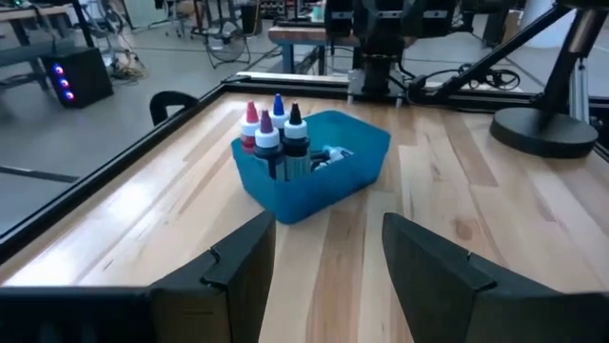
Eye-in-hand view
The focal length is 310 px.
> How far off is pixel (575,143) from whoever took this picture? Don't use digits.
Forty-seven centimetres.
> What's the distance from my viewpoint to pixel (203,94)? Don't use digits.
Sixty-nine centimetres.
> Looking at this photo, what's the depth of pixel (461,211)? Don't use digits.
Thirty-eight centimetres.
